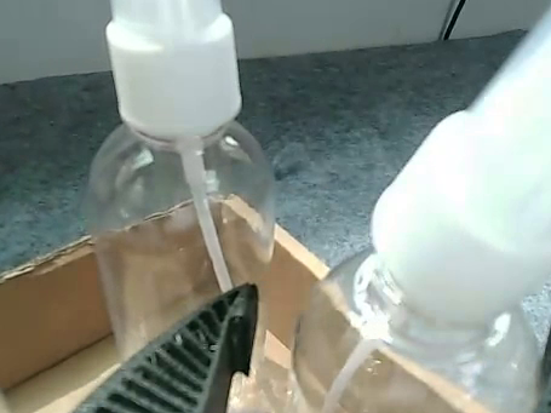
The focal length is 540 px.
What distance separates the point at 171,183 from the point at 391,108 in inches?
9.23

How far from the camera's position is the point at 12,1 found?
0.29 m

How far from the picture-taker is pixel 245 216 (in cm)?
12.5

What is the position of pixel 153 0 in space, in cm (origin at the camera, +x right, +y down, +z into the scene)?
(-2.0, -3.3, 8.9)

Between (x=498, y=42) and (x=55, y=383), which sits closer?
(x=55, y=383)

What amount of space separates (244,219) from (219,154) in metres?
0.02

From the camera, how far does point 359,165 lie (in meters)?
0.28

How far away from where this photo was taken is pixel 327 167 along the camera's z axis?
273mm

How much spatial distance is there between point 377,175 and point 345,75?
0.10 m

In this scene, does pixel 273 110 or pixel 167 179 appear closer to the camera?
pixel 167 179

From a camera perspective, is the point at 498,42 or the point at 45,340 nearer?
the point at 45,340

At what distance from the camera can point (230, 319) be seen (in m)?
0.11

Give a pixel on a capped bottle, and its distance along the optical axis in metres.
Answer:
[177, 195], 0.114 metres

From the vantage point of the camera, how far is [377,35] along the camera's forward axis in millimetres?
384

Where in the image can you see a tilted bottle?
(437, 389)

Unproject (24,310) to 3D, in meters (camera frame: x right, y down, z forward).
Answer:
(-0.073, 0.030, 0.164)

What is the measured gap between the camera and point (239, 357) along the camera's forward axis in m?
0.11

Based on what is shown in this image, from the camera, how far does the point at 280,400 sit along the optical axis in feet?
0.58

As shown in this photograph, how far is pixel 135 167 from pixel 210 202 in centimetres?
1.7
